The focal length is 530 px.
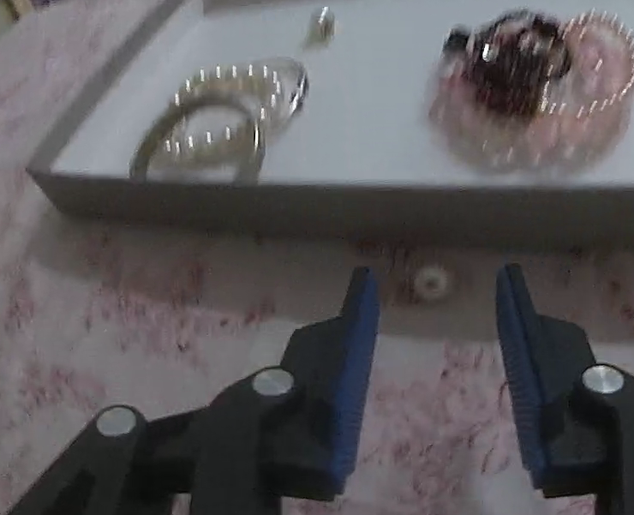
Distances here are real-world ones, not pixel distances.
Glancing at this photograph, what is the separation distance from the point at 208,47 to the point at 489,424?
0.910 feet

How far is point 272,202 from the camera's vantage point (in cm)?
17.9

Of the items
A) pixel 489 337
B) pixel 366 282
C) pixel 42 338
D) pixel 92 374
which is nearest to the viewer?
pixel 366 282

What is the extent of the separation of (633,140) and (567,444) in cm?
14.8

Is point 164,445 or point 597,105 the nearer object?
point 164,445

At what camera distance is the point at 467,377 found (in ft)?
0.486

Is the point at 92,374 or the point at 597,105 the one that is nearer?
the point at 597,105

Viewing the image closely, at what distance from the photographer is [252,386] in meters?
0.085

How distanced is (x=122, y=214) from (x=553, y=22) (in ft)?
0.690

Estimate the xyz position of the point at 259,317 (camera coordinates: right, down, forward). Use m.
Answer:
(-0.021, 0.021, 0.185)

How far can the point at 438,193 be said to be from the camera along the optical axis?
147 mm

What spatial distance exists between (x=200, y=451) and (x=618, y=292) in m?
0.130

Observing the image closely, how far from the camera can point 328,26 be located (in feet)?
0.923

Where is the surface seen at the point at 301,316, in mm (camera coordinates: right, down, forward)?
(-6, 20, 179)

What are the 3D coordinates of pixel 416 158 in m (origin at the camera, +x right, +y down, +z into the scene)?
(0.039, -0.039, 0.201)

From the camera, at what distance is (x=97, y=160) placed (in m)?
0.278

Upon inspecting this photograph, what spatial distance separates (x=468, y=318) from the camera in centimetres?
15.8

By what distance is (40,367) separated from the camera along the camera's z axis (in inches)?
8.15

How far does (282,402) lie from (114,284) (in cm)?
16.3

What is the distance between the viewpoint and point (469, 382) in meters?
0.147

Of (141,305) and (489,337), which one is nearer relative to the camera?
(489,337)

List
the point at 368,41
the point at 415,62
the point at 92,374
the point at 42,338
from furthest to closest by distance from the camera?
the point at 368,41 → the point at 415,62 → the point at 42,338 → the point at 92,374

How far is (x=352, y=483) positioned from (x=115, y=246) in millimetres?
153
